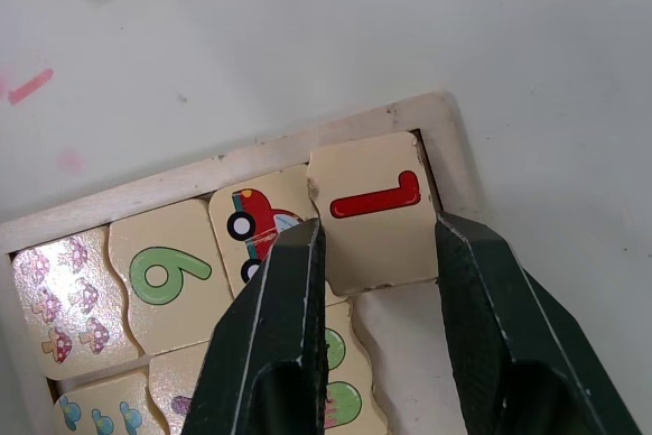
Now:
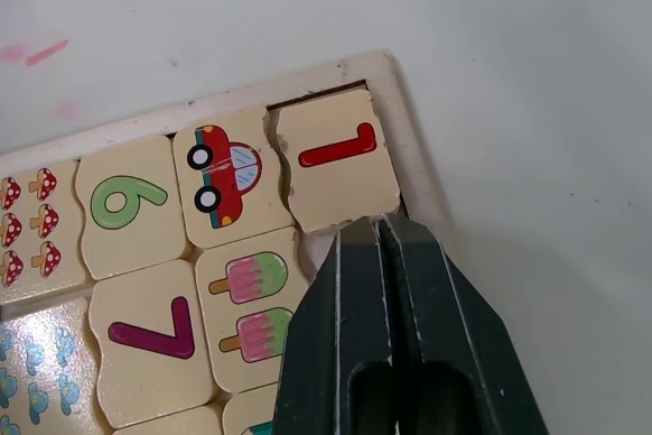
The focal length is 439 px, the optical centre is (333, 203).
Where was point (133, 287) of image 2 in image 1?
[190, 363]
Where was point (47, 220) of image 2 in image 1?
[86, 295]
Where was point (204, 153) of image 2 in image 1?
[245, 221]
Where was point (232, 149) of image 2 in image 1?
[276, 217]
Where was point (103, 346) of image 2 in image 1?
[169, 419]
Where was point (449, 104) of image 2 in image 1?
[512, 158]
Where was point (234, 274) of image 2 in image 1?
hidden
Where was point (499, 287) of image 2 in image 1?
hidden
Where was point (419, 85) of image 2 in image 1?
[480, 135]
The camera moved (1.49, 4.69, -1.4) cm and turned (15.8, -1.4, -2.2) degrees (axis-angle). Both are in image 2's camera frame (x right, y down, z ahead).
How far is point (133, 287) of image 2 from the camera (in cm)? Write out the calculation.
Match in image 1: (190, 363)
Lens distortion: small
Without the rotation = (190, 363) rotated by (-15.8, 1.4, 2.2) degrees = (171, 511)
Disparity in y = 511 − 287 = 224 px
Pixels from centre = 511 − 203 = 308 px
Depth = (focal length × move down − pixels from centre × move ahead) / disparity = (439 × 4.69 − 308 × (-1.4)) / 224 = (2058.91 − (-431.2)) / 224 = 2490.11 / 224 = 11.1 cm
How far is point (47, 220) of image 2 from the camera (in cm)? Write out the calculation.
Match in image 1: (86, 295)
Lens distortion: small
Without the rotation = (86, 295) rotated by (-15.8, 1.4, 2.2) degrees = (70, 420)
Disparity in y = 420 − 220 = 200 px
Pixels from centre = 420 − 203 = 217 px
Depth = (focal length × move down − pixels from centre × move ahead) / disparity = (439 × 4.69 − 217 × (-1.4)) / 200 = (2058.91 − (-303.8)) / 200 = 2362.71 / 200 = 11.8 cm
